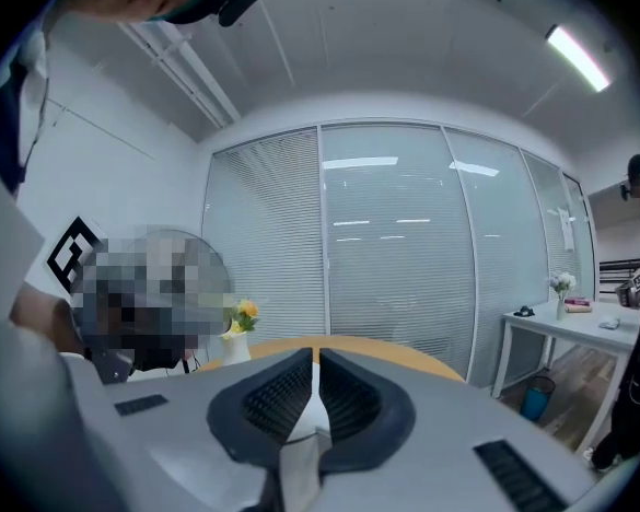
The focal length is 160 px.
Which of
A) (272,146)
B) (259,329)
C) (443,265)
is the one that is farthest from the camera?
(272,146)

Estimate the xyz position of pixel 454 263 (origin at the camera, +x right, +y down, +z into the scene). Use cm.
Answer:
(90.4, 4.0, 93.1)

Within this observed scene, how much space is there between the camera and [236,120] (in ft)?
4.20

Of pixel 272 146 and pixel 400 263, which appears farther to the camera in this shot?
pixel 272 146

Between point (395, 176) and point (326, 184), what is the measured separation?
1.605ft

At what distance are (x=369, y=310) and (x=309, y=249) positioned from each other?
551 mm

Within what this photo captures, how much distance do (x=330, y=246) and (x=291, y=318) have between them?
55.0 cm

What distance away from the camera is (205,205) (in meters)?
1.25

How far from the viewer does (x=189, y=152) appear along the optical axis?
4.108 feet

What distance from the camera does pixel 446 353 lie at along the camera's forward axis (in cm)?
87.5

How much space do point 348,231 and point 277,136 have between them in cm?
101.7

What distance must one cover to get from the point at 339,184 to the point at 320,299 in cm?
79.3

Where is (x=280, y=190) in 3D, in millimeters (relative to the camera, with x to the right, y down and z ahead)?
(-286, -476, 1148)

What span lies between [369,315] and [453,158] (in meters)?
1.37

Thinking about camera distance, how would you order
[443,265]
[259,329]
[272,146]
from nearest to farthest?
[443,265]
[259,329]
[272,146]

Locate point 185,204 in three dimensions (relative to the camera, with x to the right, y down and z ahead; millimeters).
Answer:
(-1237, -491, 1247)

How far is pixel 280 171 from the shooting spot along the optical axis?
116.5cm

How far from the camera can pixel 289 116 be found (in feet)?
3.95

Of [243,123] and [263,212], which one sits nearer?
[263,212]

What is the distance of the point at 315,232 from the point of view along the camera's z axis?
1084 mm

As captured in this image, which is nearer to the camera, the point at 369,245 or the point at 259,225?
the point at 369,245

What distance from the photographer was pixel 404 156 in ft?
3.44

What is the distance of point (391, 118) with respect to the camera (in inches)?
42.39
